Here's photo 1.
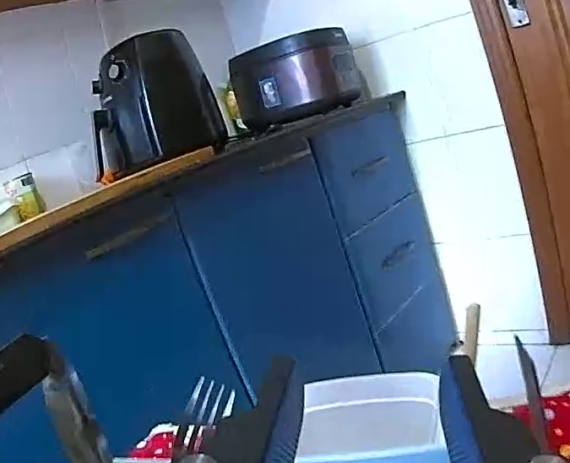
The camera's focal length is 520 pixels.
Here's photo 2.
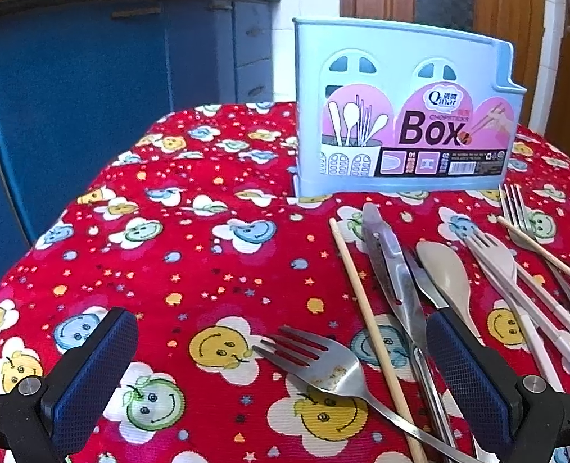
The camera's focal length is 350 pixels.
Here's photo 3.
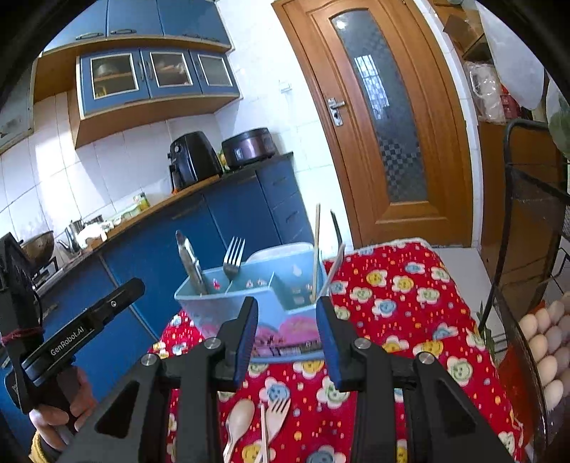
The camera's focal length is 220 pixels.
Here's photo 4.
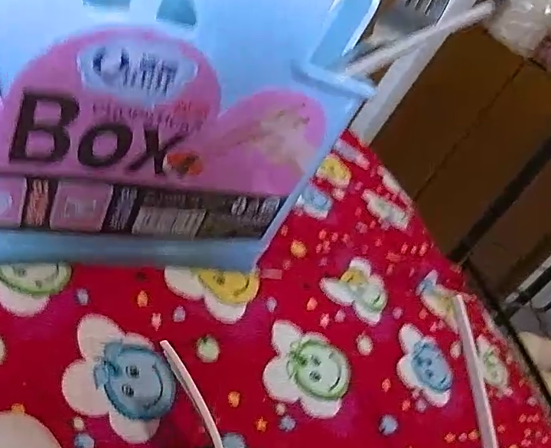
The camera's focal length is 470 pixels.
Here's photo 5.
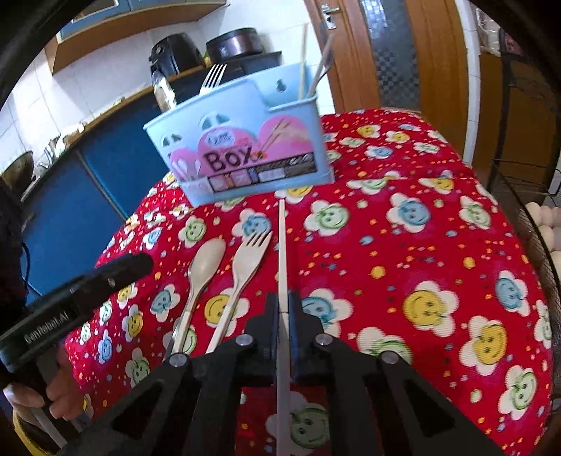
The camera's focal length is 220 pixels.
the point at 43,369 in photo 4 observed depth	4.7 inches
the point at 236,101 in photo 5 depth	6.2 inches
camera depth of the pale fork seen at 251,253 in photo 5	7.0 inches
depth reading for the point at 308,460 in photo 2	4.2 inches
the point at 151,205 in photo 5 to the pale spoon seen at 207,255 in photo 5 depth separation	6.3 inches
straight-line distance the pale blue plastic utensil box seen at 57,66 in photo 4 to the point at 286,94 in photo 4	2.8 inches
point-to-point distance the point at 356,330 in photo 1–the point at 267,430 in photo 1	42.1 inches
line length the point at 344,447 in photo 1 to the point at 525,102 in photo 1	42.0 inches
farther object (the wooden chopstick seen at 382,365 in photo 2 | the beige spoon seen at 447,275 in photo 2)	the beige spoon
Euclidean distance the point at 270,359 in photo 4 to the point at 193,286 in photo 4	1.6 inches
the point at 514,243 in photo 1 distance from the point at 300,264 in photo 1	25.4 inches
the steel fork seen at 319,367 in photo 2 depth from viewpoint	5.2 inches
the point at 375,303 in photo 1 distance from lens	47.1 inches
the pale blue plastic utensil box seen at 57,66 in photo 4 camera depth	4.3 inches
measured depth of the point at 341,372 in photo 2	5.0 inches
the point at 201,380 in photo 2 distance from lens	5.3 inches
